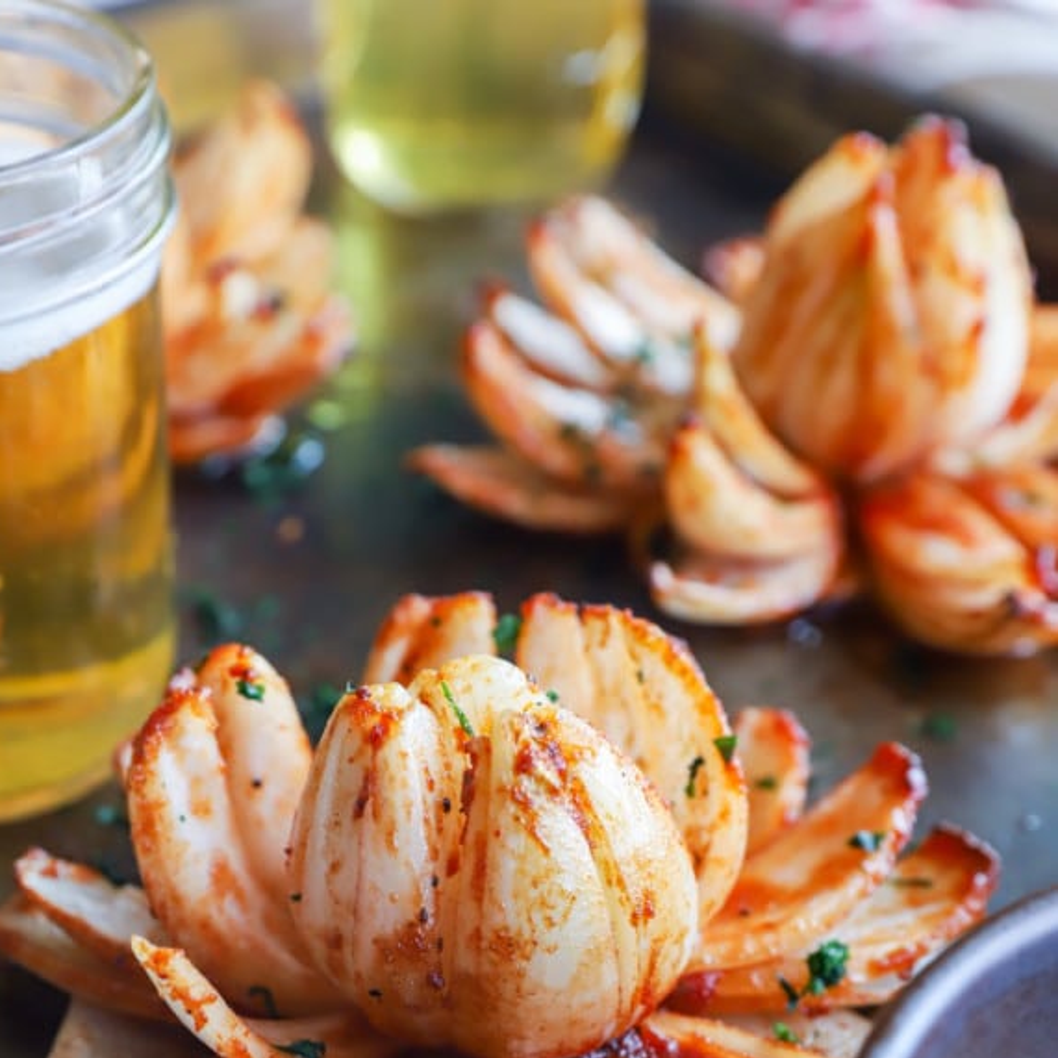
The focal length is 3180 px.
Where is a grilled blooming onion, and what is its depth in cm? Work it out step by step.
Position in the image: (477, 971)
Edge pixels: (54, 1045), (988, 890)
Size in pixels = √((988 - 54)² + (1045 - 890)²) = 947 px
Real size ≈ 13.5 cm
Depth = focal length · real size / size in pixels = 3180 · 13.5 / 947 = 45.3 cm
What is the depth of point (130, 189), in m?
0.499
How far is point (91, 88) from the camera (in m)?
0.536
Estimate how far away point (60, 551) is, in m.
0.520
